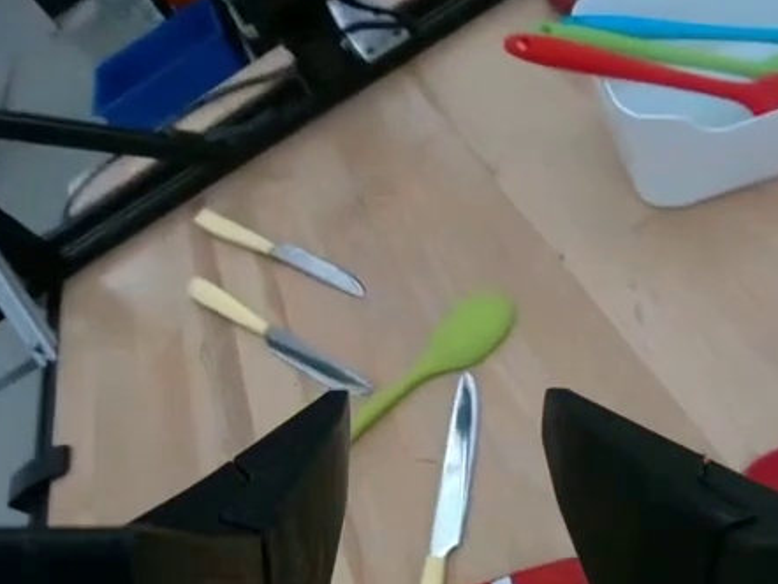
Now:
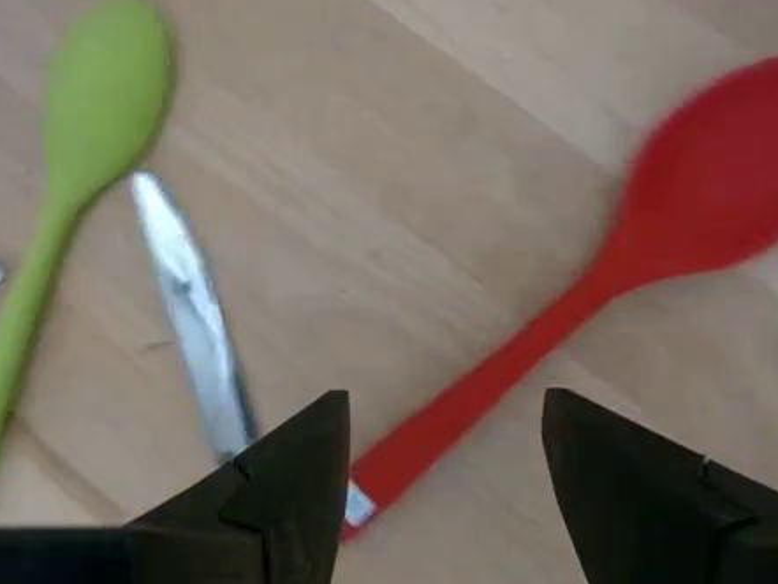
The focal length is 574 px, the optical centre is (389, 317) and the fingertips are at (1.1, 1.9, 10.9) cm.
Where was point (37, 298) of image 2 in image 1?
[383, 408]
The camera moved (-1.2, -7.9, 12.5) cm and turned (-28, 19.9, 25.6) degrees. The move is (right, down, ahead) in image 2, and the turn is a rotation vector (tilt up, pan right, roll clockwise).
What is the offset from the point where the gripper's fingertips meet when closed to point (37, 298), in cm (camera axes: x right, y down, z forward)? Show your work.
Same point in image 1: (383, 408)
Lens distortion: small
Corrected for the turn = (383, 408) rotated by (28, -19.9, -25.6) degrees = (151, 165)
Disparity in y = 165 − 298 = -133 px
Pixels from centre = 165 − 317 = -152 px
Depth = (focal length × move down − pixels from centre × move ahead) / disparity = (574 × (-7.9) − (-152) × 12.5) / (-133) = (-4534.6 − (-1900)) / (-133) = -2634.6 / (-133) = 19.8 cm
Right of the camera = (x − centre x) × depth / focal length = (37 − 389) × 19.8 / 574 = -12.1 cm
Down from the camera = (y − centre y) × depth / focal length = (298 − 317) × 19.8 / 574 = -0.7 cm
From the fingertips = (right, down, depth) − fingertips = (-12.1, -0.7, 19.8) − (1.1, 1.9, 10.9) = (-13.2, -2.6, 8.9) cm
Is that point where the fingertips would close? no
